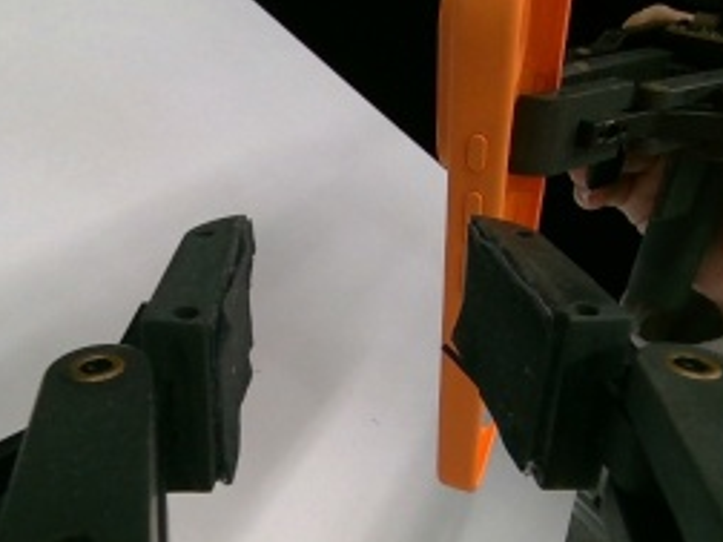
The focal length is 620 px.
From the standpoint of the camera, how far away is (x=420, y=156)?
0.54m

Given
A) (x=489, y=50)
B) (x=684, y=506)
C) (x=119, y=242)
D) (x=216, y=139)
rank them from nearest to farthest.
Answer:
1. (x=684, y=506)
2. (x=489, y=50)
3. (x=119, y=242)
4. (x=216, y=139)

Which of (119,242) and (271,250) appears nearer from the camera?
(119,242)

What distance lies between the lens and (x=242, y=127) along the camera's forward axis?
42.4 centimetres

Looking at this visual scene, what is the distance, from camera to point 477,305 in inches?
4.08

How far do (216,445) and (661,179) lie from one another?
0.640ft

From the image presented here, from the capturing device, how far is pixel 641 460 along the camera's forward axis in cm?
7.5

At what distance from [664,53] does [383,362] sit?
0.20 meters

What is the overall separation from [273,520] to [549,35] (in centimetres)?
20.8

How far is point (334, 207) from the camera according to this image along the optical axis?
423 millimetres

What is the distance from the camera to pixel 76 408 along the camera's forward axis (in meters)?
0.07

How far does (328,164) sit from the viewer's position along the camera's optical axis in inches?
17.84

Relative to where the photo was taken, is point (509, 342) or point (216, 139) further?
point (216, 139)

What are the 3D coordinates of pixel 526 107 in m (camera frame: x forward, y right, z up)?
(0.174, 0.045, 0.045)

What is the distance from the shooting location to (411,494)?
0.31 meters

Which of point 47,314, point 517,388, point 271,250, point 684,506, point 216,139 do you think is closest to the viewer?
point 684,506

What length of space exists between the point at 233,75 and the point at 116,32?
0.09 meters

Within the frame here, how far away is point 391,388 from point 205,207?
0.15 meters

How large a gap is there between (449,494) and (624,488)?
0.26 metres

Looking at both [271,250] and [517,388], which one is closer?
[517,388]

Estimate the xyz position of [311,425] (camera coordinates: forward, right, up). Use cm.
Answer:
(29.9, -2.5, -7.5)

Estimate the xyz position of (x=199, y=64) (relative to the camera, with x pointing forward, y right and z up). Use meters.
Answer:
(0.443, -0.118, 0.150)

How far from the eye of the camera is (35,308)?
25.7 centimetres
